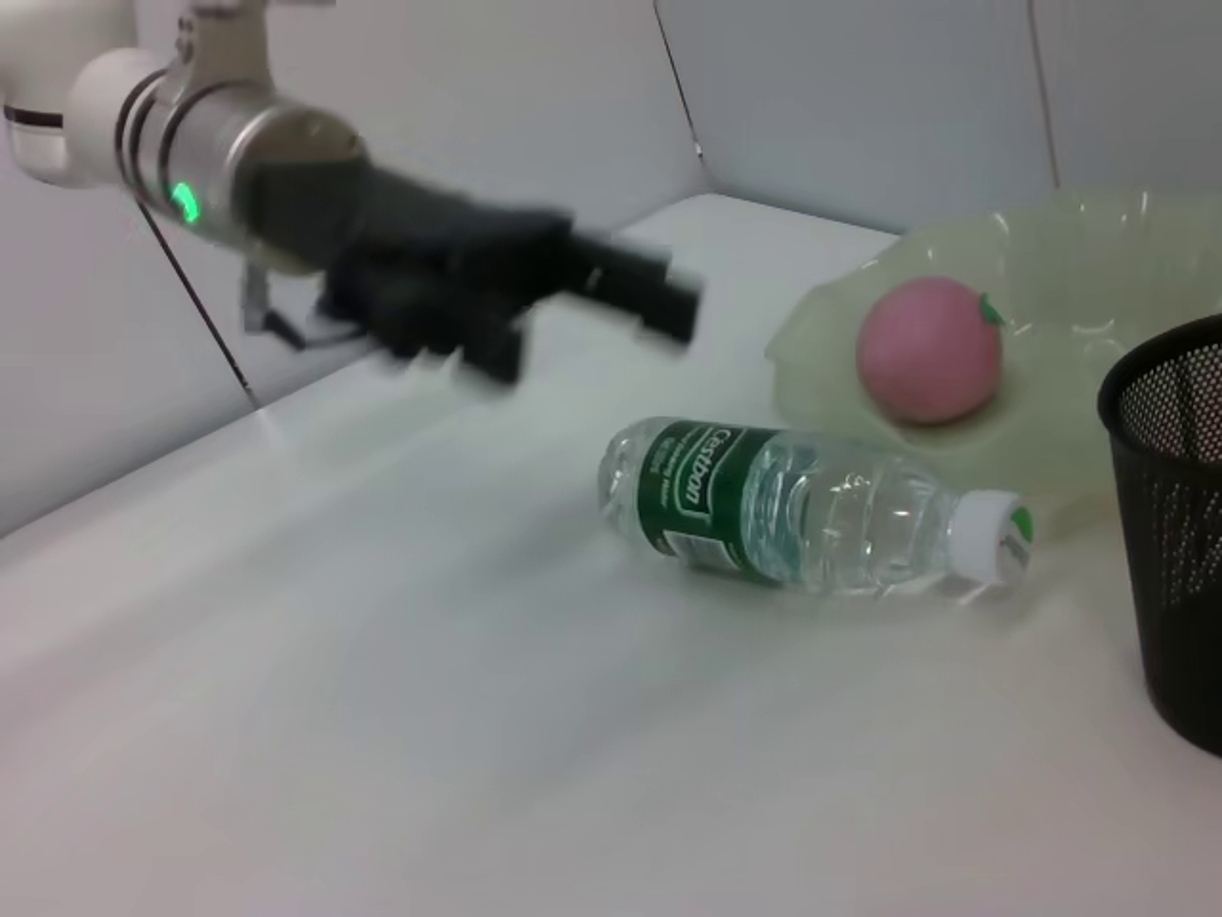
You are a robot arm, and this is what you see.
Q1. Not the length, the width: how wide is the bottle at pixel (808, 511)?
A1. ~5.9 cm.

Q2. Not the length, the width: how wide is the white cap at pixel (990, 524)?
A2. ~2.9 cm.

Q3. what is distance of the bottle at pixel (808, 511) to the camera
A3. ~43.3 cm.

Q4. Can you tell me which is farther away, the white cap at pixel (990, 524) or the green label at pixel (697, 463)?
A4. The green label.

